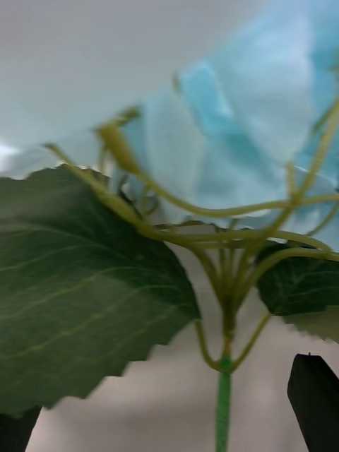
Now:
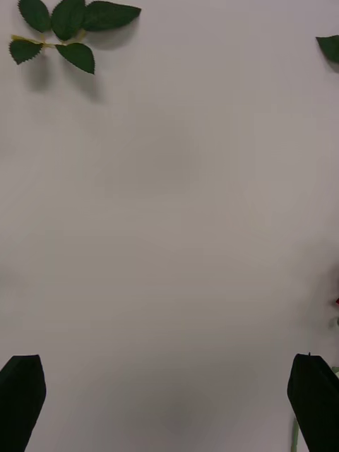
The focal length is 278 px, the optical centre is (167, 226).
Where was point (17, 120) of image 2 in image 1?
out of view
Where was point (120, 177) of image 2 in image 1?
out of view
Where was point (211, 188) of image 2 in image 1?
out of view
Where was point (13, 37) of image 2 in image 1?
out of view
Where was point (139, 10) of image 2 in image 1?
out of view
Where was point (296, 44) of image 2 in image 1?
out of view
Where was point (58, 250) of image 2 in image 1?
out of view
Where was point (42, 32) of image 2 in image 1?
out of view
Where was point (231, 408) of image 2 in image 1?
out of view
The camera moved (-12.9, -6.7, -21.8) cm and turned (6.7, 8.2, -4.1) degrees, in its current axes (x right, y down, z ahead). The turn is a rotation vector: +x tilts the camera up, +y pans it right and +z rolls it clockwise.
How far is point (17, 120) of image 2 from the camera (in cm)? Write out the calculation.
In image 1: out of view, so can't triangulate
Depth ≈ 27.7 cm
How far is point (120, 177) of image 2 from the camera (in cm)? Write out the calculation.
In image 1: out of view, so can't triangulate
Depth ≈ 30.1 cm
